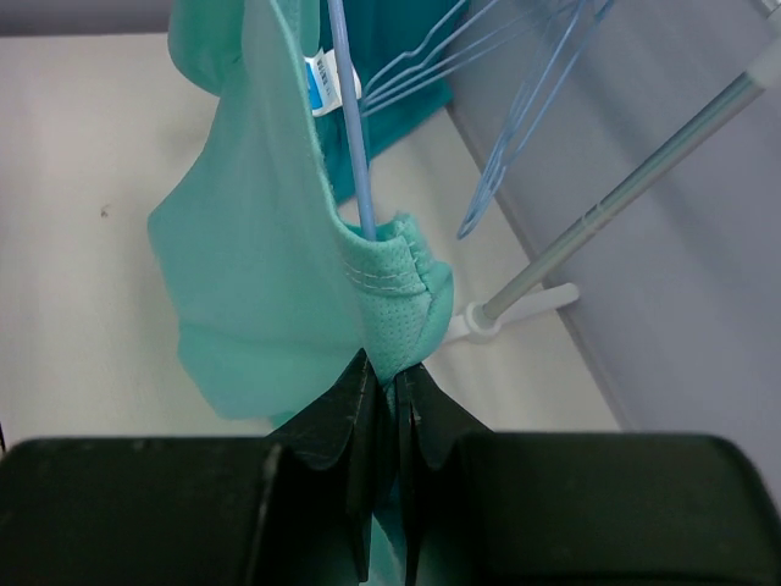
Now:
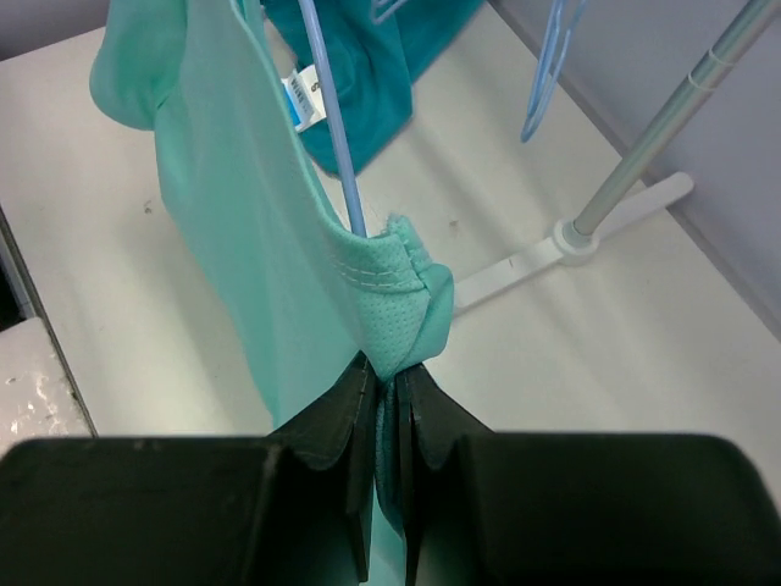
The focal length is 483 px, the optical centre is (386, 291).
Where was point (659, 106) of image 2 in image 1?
[563, 228]
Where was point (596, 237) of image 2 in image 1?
[498, 322]
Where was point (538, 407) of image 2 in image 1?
hidden
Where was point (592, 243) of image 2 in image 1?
[494, 327]
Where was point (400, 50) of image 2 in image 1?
[367, 130]
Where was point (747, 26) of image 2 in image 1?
[622, 195]
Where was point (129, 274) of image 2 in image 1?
[73, 270]
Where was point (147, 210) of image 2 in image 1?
[103, 214]
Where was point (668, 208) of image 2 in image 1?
[557, 309]
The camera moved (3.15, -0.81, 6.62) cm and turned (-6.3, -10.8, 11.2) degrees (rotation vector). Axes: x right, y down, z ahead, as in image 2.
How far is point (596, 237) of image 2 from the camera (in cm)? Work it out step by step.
Match in image 1: (498, 322)
Lens distortion: small
Corrected for the turn = (498, 322) rotated by (6.3, 10.8, -11.2) degrees = (598, 236)
Parallax in x = 598 - 596 = 2 px, too small to triangulate
Estimated depth ≈ 56.2 cm
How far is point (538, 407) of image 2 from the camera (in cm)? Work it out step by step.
Match in image 1: hidden, so can't triangulate
Estimated depth ≈ 51.7 cm
